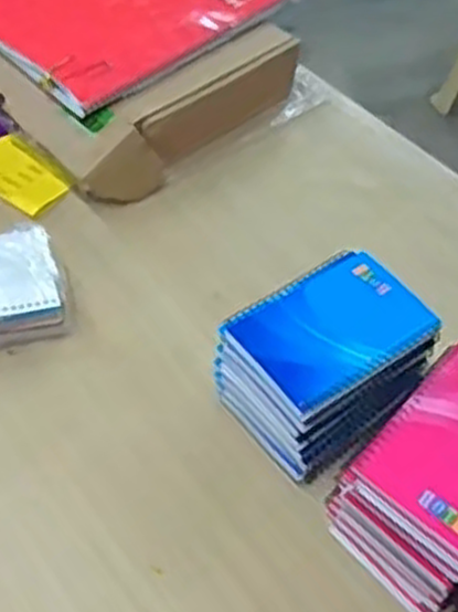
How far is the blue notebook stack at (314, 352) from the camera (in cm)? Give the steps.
Opposite edges: (243, 427), (404, 284)
Physical size ≈ 15.4 cm
Size in pixels = sqrt((404 - 243)^2 + (427 - 284)^2) = 215 px
Focal length ≈ 880 px
Depth = focal length * physical size / size in pixels = 880 * 15.4 / 215 = 63.0 cm
